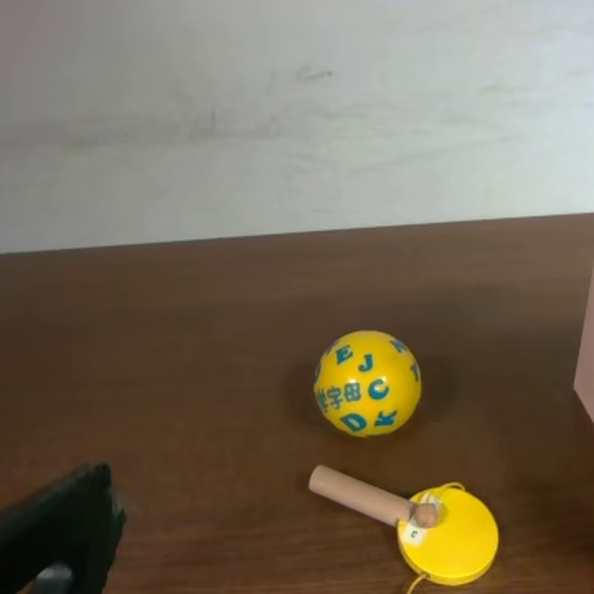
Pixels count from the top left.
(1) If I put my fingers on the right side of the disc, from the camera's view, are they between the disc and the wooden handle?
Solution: no
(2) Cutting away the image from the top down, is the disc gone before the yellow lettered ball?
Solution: no
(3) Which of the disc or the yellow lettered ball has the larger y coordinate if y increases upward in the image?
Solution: the yellow lettered ball
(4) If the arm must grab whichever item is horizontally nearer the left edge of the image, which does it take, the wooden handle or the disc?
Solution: the wooden handle
